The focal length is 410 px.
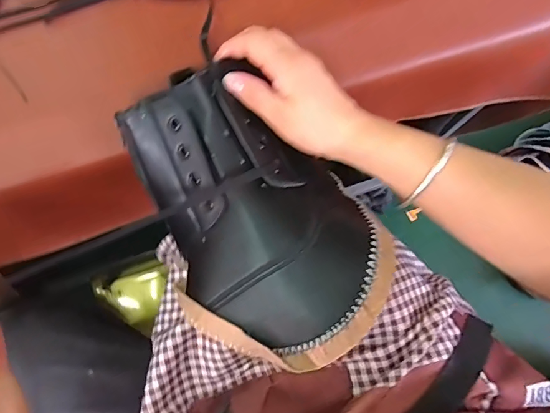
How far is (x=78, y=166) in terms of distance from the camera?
0.341 metres

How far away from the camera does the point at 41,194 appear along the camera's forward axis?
356mm

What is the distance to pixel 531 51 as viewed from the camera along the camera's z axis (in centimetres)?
47.4

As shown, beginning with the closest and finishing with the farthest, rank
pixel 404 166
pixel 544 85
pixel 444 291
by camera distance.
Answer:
pixel 404 166
pixel 444 291
pixel 544 85

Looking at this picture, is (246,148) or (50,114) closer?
(246,148)

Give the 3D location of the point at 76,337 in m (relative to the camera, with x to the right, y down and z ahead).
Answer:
(-0.218, 0.143, 0.445)

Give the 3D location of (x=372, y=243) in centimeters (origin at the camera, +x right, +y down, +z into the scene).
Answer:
(6.8, 2.6, 29.9)

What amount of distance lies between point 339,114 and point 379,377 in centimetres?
20.5

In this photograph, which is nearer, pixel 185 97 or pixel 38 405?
pixel 185 97

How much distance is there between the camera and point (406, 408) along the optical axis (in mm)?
316

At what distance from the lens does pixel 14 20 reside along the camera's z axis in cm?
35.0

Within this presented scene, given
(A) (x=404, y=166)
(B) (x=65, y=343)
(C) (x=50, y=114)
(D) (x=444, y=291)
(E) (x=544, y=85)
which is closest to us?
(A) (x=404, y=166)

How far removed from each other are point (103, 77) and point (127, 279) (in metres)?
0.517

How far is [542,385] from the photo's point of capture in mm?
379

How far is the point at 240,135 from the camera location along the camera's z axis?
12.07 inches

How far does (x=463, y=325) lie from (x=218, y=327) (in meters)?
0.219

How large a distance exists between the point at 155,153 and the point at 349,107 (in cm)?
15.4

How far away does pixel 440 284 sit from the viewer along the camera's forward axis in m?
0.406

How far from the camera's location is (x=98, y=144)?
0.346 meters

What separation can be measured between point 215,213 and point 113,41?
0.604ft

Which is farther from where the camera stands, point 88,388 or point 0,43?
point 88,388

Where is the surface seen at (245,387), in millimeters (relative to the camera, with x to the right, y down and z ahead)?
(-27, 160, 368)
